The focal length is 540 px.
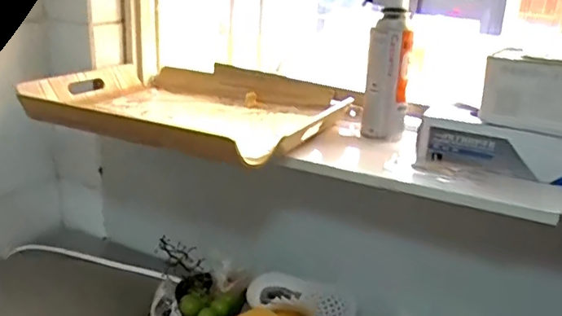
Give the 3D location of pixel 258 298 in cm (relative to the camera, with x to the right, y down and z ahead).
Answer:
(-2.9, 18.4, 71.2)

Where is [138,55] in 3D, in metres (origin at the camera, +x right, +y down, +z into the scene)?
(-0.256, -0.184, 0.978)

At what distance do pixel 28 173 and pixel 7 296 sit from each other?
0.22 m

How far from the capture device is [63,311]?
3.268 ft

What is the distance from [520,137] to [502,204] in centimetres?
10.3

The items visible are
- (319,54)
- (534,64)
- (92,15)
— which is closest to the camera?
(534,64)

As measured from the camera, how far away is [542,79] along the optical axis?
0.62 meters

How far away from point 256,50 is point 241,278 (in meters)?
0.56

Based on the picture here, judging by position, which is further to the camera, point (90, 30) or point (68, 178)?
point (68, 178)

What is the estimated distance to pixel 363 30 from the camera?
820 mm

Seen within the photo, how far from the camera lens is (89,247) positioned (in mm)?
1002

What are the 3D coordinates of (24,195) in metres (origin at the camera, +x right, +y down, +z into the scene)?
(-0.451, 0.065, 0.955)

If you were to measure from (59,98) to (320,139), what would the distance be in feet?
1.31

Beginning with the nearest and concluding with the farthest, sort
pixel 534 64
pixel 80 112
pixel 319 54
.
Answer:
pixel 534 64 → pixel 80 112 → pixel 319 54

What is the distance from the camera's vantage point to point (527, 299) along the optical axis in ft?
2.37

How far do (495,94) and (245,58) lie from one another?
2.230 feet

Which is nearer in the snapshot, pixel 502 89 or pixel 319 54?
pixel 502 89

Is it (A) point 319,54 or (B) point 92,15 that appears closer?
(B) point 92,15

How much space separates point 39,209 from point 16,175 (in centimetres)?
9.1

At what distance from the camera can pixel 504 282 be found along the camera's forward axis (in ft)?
2.38

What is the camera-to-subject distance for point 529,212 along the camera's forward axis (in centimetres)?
57.9

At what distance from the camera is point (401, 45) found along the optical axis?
73.0 cm

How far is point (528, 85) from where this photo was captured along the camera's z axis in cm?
62.7
